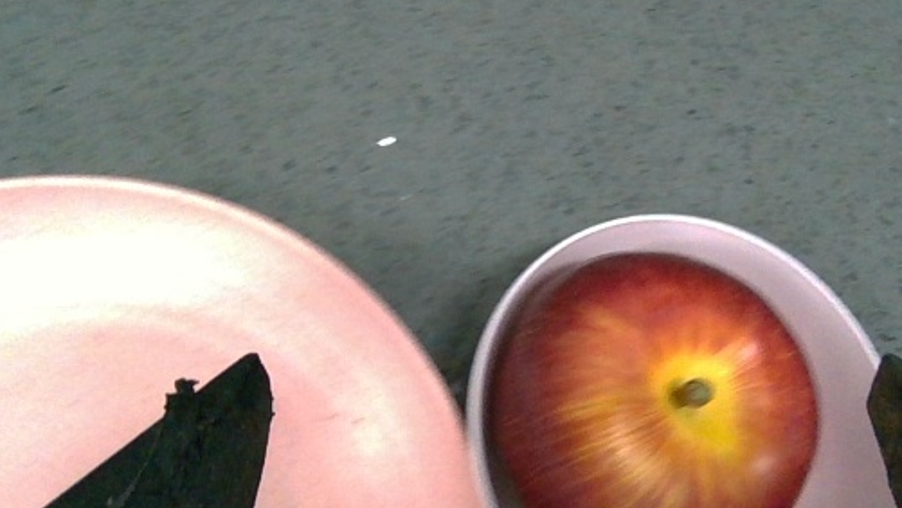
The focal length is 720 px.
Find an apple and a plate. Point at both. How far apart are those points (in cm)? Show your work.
Apple: at (654, 402), depth ≈ 15.8 cm
Plate: at (78, 292), depth ≈ 20.3 cm
Gap across the image ≈ 15.5 cm
Depth gap = 20.3 - 15.8 = 4.5 cm
Distance = √(gap across the image² + depth gap²) = √(15.5² + 4.5²) = 16.1 cm
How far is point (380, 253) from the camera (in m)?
0.24
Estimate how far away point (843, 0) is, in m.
0.34
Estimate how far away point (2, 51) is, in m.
0.24
